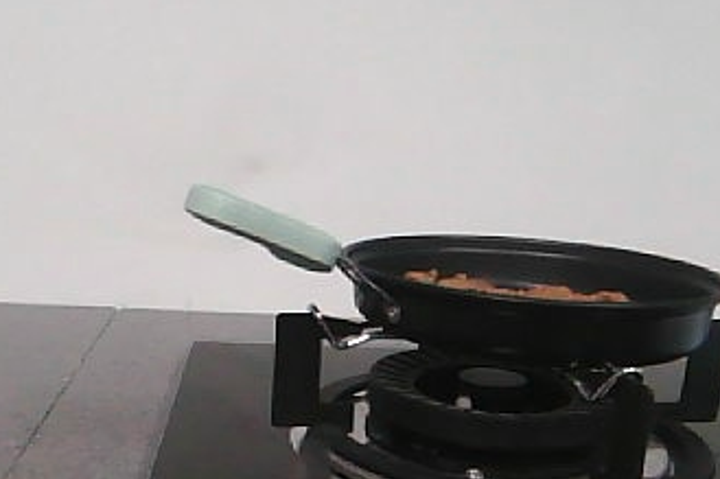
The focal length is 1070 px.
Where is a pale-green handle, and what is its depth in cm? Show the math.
Location: (305, 246)
Opposite edges: (189, 196), (338, 260)
Size in pixels = √((338 − 189)² + (260 − 196)²) = 162 px
Physical size ≈ 6.3 cm
Depth = focal length × physical size / size in pixels = 1070 × 6.3 / 162 = 41.6 cm
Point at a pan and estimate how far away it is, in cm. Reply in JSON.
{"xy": [662, 322], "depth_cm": 40.0}
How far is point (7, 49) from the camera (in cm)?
70.0
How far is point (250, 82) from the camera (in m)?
0.709
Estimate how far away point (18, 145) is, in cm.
71.8
